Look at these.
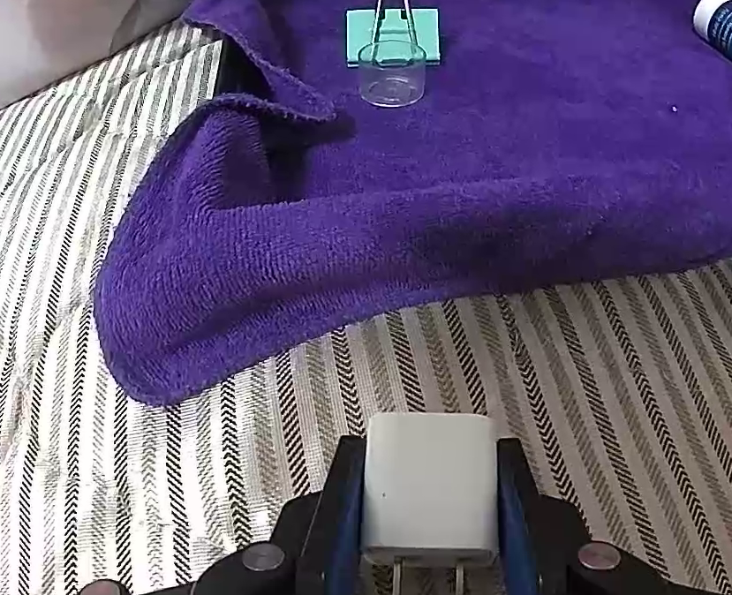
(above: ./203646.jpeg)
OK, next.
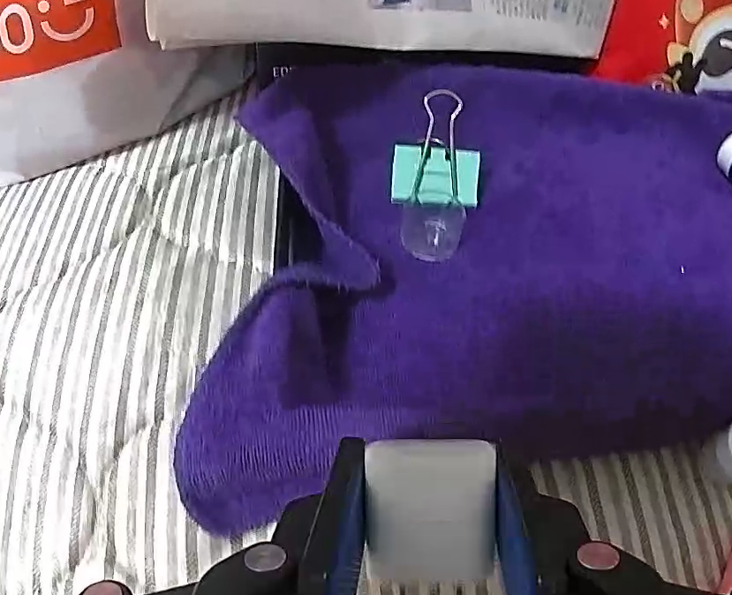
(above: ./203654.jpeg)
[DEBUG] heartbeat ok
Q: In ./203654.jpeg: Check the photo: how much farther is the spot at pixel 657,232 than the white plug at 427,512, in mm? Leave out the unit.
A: 157
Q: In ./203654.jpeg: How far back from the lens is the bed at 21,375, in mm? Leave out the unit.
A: 200
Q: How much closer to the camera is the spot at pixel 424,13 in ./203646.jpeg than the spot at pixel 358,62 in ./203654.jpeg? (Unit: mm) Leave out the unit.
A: 56
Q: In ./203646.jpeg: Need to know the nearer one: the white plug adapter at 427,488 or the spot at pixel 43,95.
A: white plug adapter at 427,488
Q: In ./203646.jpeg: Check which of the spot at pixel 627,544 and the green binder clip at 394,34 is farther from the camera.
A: green binder clip at 394,34
